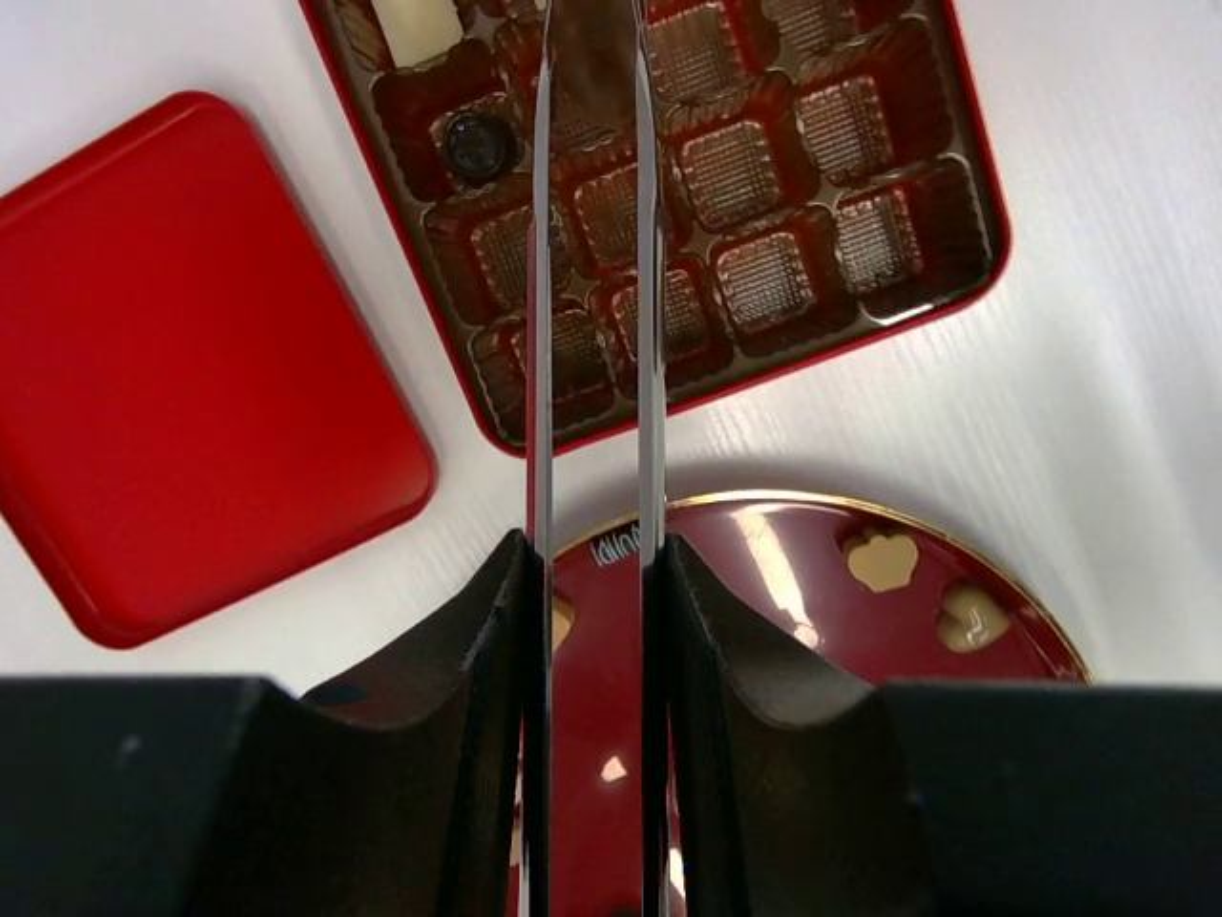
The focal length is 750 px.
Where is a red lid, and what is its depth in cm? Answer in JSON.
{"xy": [210, 434], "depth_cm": 32.3}
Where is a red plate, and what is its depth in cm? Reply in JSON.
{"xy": [778, 549], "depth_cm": 31.6}
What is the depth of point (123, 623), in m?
0.348
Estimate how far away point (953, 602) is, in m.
0.311
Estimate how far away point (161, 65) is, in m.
0.288
